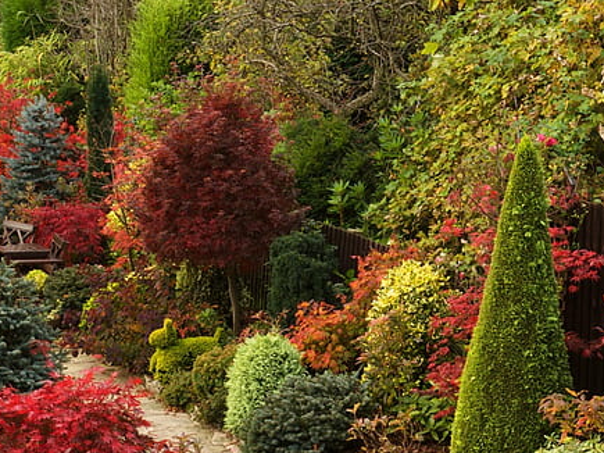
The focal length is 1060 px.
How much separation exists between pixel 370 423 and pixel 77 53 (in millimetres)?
16652

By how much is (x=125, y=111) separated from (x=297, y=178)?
23.0 ft

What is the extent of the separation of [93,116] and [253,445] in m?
11.6

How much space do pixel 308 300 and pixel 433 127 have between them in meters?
2.37

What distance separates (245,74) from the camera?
50.2 feet

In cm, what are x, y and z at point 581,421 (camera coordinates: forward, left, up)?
(693, -186, -130)

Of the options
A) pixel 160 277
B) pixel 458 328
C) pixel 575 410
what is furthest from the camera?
pixel 160 277

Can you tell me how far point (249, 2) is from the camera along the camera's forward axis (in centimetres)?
1504

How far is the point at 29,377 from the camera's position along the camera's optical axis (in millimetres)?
8407

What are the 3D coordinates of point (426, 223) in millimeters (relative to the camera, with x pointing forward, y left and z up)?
(11550, -1365, 39)

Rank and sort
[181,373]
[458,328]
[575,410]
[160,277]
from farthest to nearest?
[160,277], [181,373], [458,328], [575,410]

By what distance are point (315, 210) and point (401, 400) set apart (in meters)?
4.60

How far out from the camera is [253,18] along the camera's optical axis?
15.0 meters

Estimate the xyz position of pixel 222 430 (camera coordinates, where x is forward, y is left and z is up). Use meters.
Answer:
(10.67, 0.79, -2.04)

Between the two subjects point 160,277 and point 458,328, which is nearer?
point 458,328

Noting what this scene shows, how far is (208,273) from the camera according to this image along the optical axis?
1363 cm

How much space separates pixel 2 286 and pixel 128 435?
66.3 inches

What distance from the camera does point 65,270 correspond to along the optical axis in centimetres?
1579

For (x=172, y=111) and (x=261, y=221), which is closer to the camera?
(x=261, y=221)

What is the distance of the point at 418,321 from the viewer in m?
9.30

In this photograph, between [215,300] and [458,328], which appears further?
[215,300]

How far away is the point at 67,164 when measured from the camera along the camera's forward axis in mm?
19582

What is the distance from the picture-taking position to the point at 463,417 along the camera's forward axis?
7.57 metres
